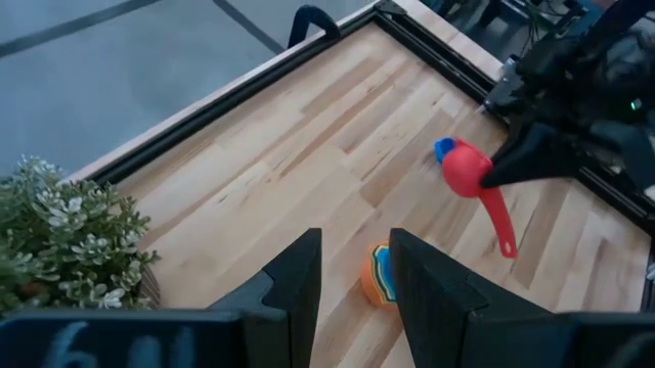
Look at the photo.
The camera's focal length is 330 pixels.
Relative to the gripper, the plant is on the left.
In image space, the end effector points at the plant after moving down.
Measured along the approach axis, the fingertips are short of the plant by 3.4 inches.
